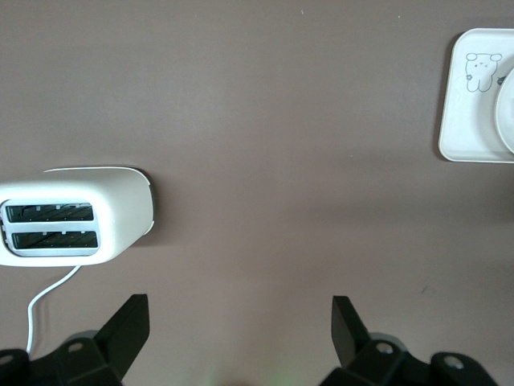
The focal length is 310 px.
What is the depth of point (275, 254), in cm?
61.9
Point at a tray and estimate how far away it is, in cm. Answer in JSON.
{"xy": [483, 55], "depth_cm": 52.8}
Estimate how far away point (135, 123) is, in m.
0.569
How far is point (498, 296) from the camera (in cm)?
62.8
